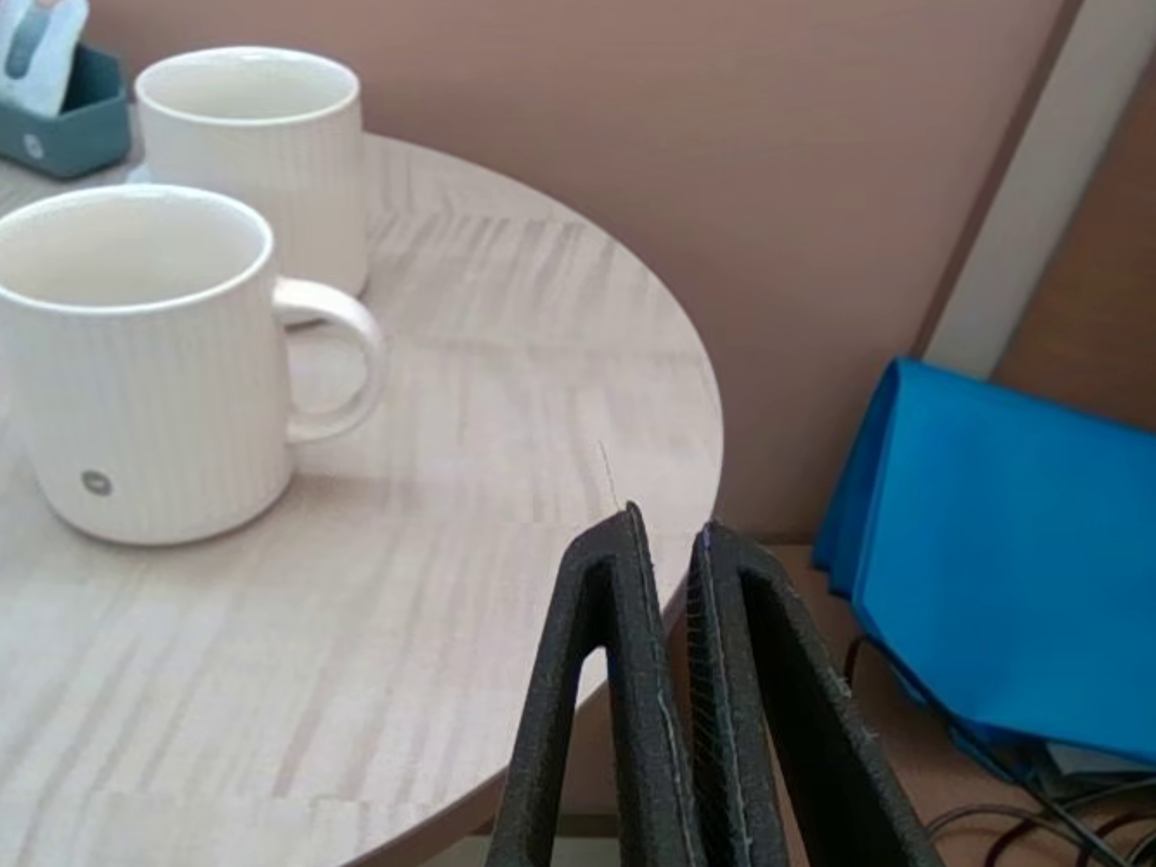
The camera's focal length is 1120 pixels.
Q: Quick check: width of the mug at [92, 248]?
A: 114 millimetres.
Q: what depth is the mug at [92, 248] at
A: 380 millimetres.
